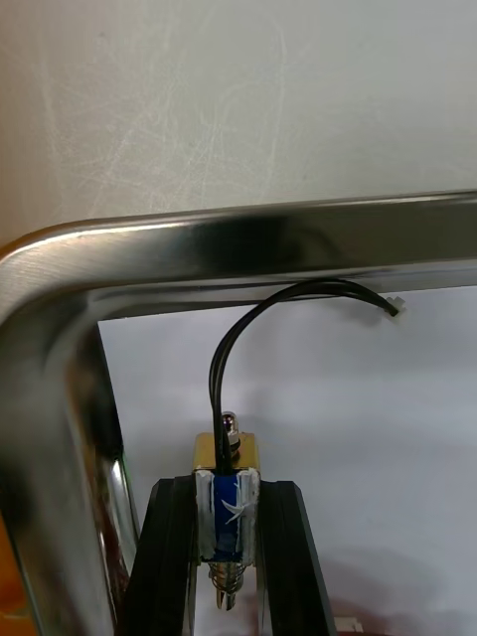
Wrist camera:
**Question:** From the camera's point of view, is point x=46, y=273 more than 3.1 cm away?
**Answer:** yes

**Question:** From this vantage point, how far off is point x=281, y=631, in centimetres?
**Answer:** about 6.3 cm

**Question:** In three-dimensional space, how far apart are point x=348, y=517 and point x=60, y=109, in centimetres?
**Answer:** about 13.7 cm

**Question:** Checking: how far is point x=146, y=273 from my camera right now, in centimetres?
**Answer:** about 6.9 cm

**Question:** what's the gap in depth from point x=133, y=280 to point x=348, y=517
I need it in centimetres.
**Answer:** about 4.9 cm

